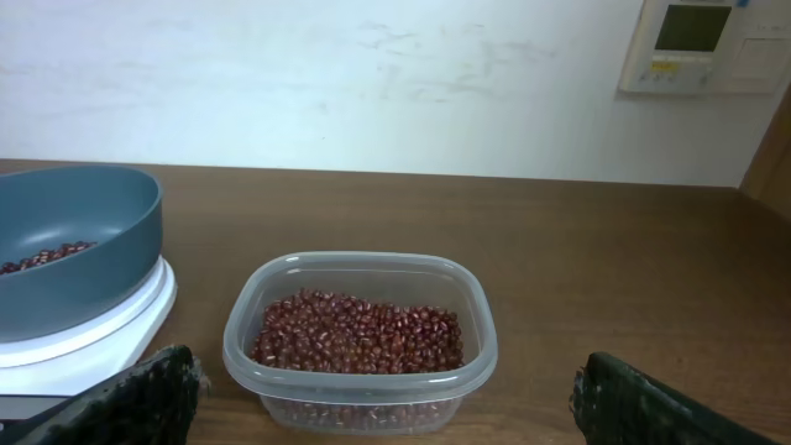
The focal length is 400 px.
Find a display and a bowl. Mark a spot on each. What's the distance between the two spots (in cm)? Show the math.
Display: pixel (693, 25), depth ≈ 50.8 cm
Bowl: pixel (69, 204), depth ≈ 35.1 cm
Difference in the image plane ≈ 71.2 cm
Depth difference = 50.8 − 35.1 = 15.7 cm
Total distance = √(difference in the image plane² + depth difference²) = √(71.2² + 15.7²) = 72.9 cm
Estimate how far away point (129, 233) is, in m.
0.27
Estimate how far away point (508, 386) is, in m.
0.29
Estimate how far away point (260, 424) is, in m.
0.26
